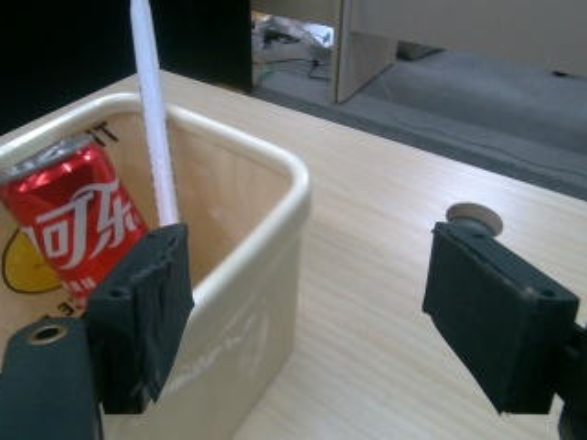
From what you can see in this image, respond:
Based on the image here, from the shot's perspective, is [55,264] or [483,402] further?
[483,402]

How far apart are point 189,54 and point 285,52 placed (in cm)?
112.6

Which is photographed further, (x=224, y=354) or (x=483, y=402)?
(x=483, y=402)

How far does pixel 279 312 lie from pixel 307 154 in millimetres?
264

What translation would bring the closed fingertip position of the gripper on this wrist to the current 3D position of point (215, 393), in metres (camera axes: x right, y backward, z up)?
(-0.041, -0.077, -0.077)

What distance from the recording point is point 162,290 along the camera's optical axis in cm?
7.7

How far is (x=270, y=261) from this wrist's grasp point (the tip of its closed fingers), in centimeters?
6.3

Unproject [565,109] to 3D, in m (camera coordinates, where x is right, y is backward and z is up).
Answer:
(1.166, -1.760, 0.477)

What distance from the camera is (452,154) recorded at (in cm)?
152.9

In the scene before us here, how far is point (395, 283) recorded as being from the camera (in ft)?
1.068

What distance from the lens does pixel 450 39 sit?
1.427 meters

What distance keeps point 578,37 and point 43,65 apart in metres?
1.467

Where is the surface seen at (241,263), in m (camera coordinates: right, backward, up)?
(-0.020, -0.154, -0.017)

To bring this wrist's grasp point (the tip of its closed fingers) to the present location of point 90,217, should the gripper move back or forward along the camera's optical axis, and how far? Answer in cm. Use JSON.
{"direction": "forward", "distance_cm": 8.1}

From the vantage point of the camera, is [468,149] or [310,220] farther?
[468,149]

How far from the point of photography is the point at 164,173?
20.4 cm

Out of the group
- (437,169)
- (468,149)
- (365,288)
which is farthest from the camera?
(468,149)

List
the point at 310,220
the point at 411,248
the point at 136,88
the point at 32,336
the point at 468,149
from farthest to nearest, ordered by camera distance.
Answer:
the point at 468,149, the point at 136,88, the point at 310,220, the point at 411,248, the point at 32,336

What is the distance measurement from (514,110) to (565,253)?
1.653 m

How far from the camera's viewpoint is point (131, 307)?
0.064 metres

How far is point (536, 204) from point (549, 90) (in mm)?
1847

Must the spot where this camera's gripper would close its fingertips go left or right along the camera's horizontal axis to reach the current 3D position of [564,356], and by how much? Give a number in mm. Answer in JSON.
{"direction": "right", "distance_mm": 42}

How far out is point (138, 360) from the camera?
67 mm

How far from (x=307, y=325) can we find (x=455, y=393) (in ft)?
0.350

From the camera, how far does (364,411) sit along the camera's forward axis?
253mm

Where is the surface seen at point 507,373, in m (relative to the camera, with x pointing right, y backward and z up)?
(0.038, -0.072, -0.027)

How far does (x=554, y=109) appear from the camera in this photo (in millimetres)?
1762
